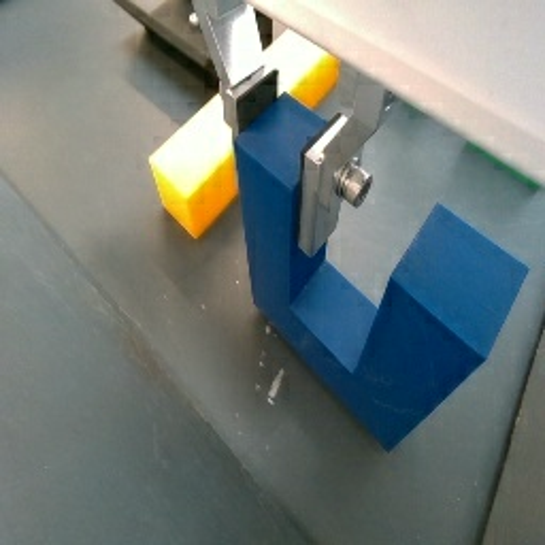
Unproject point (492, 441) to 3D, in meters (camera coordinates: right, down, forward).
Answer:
(0.128, 0.072, 0.186)

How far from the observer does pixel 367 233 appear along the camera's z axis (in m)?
0.240

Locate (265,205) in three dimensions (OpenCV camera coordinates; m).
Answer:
(-0.001, -0.021, 0.138)

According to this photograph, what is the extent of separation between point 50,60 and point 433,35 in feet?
1.215

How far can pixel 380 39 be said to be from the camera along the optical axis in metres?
0.069

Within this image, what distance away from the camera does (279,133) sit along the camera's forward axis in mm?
132

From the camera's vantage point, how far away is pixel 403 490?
0.580 feet

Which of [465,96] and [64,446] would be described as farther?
[64,446]

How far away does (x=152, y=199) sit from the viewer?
0.253 meters

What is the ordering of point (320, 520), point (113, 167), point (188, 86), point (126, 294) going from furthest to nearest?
point (188, 86)
point (113, 167)
point (126, 294)
point (320, 520)

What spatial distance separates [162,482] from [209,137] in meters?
0.160

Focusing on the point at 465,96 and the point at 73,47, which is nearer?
the point at 465,96

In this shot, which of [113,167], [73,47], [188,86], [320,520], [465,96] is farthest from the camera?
[73,47]

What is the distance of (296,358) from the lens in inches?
8.07

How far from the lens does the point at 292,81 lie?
24.9 cm

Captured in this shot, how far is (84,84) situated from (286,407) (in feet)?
0.932

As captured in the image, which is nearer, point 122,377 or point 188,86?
point 122,377

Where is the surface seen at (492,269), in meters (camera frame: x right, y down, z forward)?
(0.070, -0.001, 0.101)

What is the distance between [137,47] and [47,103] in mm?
91

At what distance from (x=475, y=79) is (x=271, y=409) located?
0.162 meters

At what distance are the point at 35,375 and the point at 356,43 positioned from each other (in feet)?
0.536

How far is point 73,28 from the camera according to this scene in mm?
337

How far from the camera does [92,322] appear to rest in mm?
189
